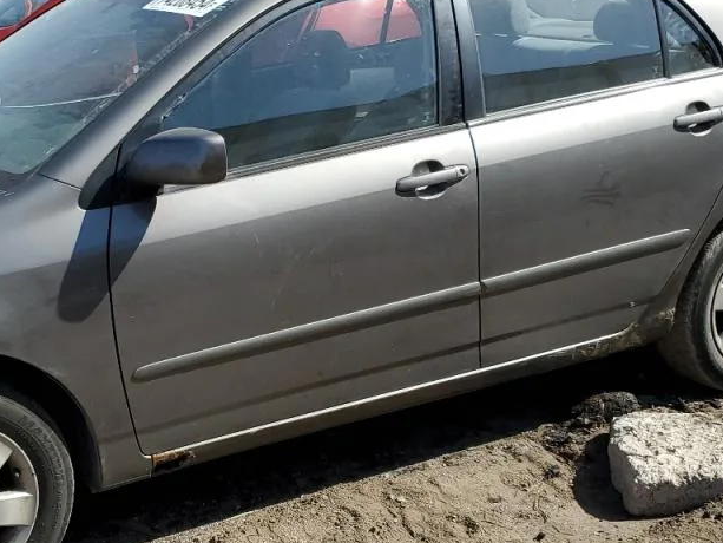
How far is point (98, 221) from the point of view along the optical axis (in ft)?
10.6

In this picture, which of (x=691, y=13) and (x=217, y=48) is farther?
(x=691, y=13)

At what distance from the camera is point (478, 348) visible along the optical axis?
13.0ft

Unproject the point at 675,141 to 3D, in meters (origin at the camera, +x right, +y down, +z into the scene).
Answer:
(1.05, -0.44, 4.20)

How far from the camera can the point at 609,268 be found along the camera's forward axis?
4164 millimetres

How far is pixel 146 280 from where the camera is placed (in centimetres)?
327

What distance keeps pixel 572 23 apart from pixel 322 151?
114 cm

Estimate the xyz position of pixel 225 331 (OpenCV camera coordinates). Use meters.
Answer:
(-0.39, 0.17, 3.43)

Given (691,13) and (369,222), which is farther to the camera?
(691,13)

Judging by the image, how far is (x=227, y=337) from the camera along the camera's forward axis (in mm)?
3435

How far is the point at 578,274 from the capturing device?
4094mm

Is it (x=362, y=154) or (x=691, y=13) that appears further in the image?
(x=691, y=13)

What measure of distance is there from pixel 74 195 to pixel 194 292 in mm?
429

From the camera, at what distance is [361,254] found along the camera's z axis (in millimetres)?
3601

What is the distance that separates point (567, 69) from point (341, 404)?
4.50ft

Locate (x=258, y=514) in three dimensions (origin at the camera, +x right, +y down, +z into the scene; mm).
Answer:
(-334, 787, 3877)

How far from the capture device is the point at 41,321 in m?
3.14

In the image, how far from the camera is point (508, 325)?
4.00 m

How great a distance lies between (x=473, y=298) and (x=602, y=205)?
56cm

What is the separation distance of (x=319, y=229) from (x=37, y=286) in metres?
0.85

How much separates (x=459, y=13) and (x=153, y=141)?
3.93 feet
